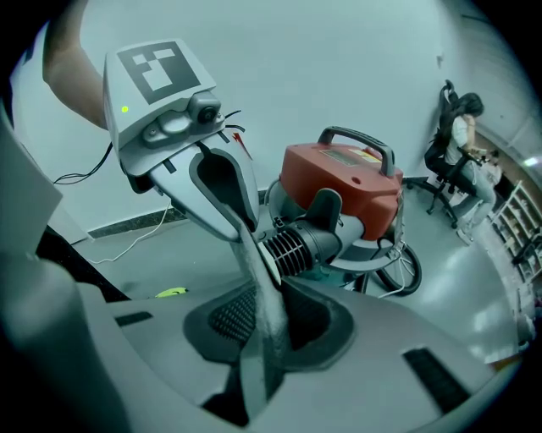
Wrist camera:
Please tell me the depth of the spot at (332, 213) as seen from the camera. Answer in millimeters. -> ~118 mm
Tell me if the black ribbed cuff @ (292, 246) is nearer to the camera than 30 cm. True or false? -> True
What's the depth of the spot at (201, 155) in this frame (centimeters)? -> ~9.9 cm
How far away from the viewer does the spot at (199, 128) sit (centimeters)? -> ~9.5 cm
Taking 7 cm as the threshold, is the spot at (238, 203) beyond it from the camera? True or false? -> True
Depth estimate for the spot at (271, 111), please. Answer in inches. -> ~16.6 in
